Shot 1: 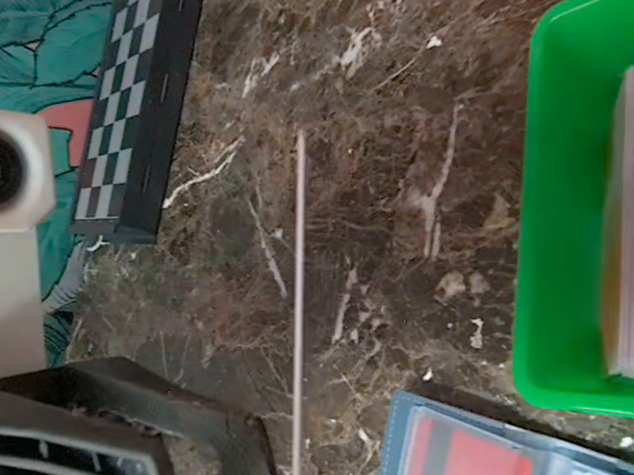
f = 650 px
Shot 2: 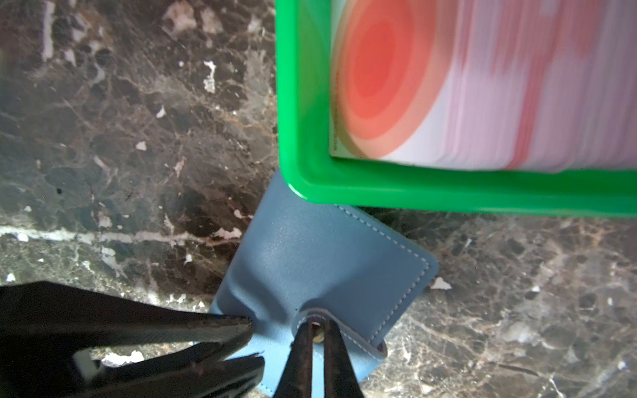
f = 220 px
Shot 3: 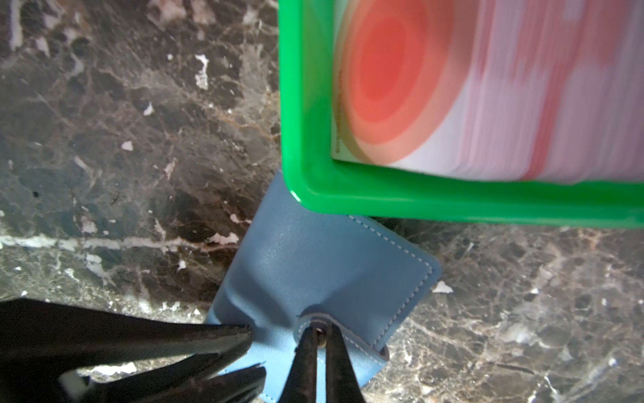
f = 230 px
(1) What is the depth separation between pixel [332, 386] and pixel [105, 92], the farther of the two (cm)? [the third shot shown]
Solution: 4 cm
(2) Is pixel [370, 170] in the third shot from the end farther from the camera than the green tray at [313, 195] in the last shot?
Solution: Yes
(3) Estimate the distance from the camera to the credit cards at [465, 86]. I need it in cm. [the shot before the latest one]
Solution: 5 cm
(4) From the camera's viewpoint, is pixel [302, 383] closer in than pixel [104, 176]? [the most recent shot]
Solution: Yes
